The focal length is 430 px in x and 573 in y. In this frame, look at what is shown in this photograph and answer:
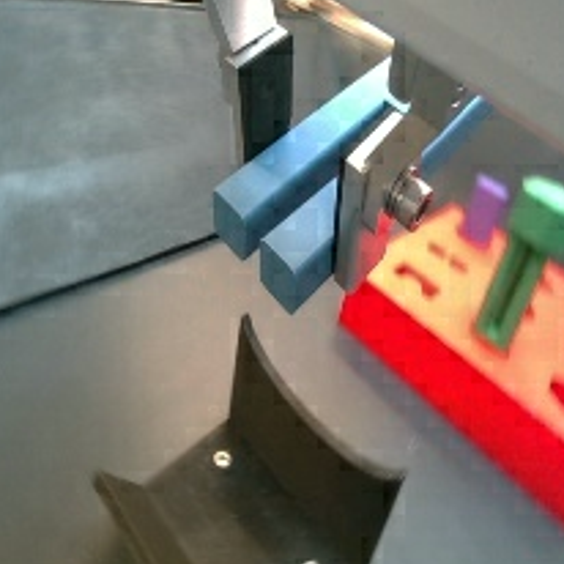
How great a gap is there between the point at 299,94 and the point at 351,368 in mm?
353

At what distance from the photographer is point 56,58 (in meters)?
0.398

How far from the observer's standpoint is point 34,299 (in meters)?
0.352

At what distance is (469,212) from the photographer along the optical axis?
1.565ft

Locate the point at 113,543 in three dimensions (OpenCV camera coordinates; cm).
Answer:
(-9.5, 11.1, 23.8)

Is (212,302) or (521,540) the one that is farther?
(212,302)

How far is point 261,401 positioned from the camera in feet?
0.897

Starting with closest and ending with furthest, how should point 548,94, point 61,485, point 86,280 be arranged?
point 548,94 → point 61,485 → point 86,280

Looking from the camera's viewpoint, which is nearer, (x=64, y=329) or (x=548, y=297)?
(x=64, y=329)

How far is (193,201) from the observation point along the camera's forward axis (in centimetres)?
46.1

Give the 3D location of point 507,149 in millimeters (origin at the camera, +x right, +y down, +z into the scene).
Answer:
(293, -129, 549)

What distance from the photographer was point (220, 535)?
246mm

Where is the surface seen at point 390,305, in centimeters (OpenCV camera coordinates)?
(9.5, 1.6, 37.5)

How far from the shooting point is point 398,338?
37.6 cm

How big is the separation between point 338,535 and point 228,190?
0.611ft

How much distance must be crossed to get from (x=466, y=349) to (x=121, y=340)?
27.8 centimetres

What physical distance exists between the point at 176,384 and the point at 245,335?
85mm

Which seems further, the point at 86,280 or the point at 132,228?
the point at 132,228

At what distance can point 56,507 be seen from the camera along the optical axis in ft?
0.805

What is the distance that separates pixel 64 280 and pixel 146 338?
0.082 m

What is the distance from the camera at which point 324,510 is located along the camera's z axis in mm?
255

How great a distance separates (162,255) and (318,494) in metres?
0.255

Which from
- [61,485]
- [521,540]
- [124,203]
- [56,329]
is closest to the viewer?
[61,485]
